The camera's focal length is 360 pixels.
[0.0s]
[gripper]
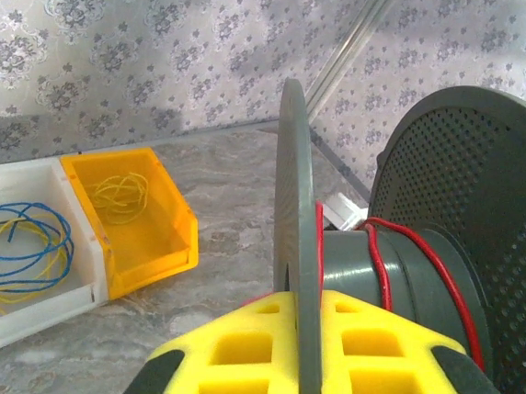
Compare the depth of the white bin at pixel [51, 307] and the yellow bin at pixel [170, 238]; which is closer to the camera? The white bin.
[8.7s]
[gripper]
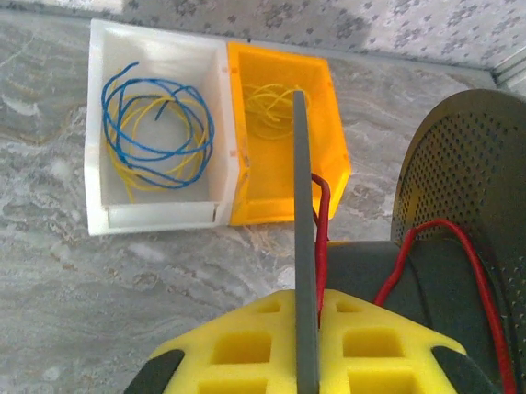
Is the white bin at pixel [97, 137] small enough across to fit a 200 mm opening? Yep.
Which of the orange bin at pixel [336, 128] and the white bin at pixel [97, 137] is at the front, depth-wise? The white bin.
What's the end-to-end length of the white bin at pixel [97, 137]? Around 185 mm.
